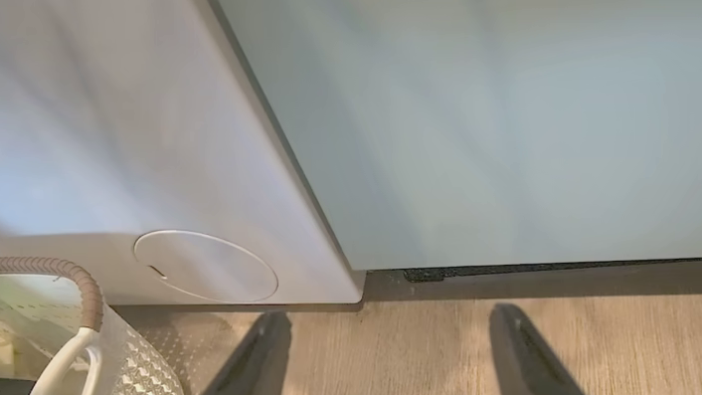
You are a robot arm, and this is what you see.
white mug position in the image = not in view
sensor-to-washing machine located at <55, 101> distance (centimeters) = 26.5
